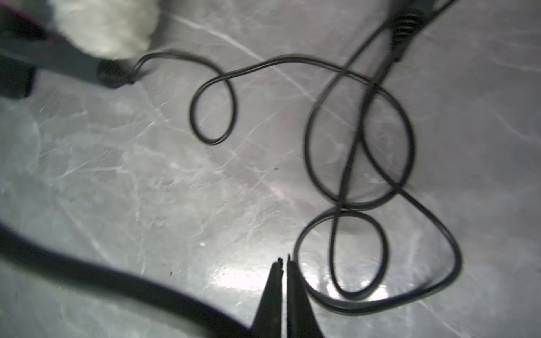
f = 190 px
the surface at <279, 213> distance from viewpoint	19.2 centimeters.
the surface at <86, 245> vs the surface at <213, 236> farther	The surface at <86, 245>.
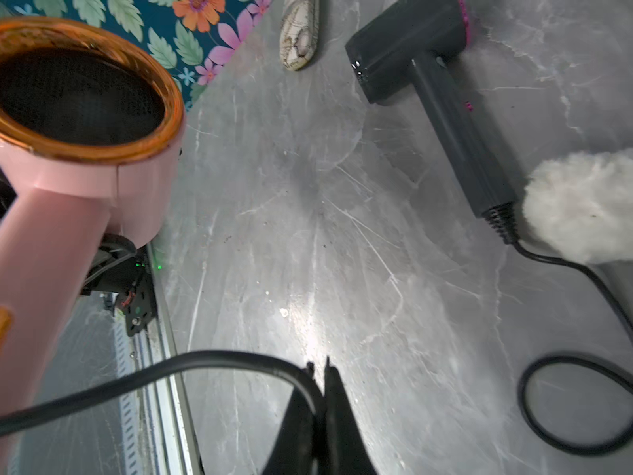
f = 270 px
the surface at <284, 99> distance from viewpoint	42.2 centimeters.
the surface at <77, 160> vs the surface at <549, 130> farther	The surface at <549, 130>.
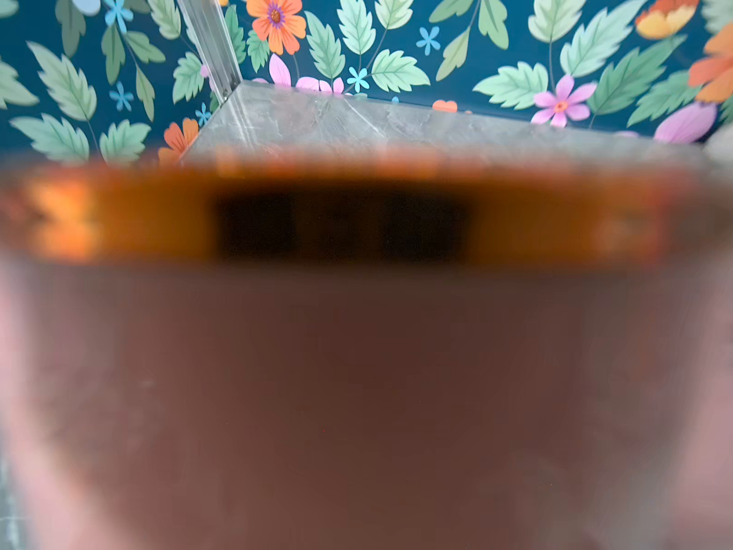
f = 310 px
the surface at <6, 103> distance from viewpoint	25.6 centimeters.
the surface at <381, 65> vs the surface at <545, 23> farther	The surface at <381, 65>.
